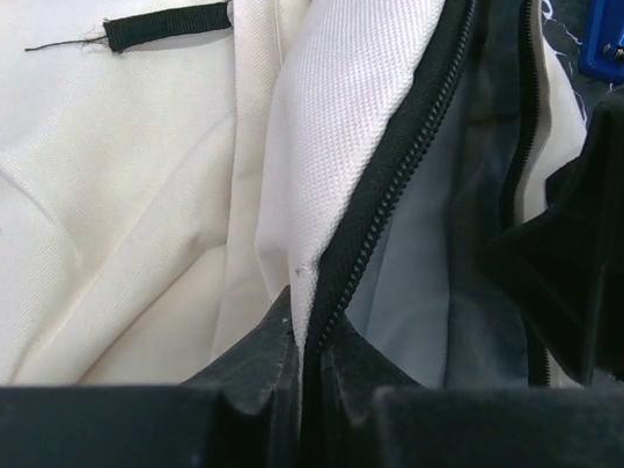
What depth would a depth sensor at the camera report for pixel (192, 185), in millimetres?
200 mm

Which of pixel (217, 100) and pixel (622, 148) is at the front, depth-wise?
Pixel (622, 148)

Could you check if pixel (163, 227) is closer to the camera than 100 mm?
No

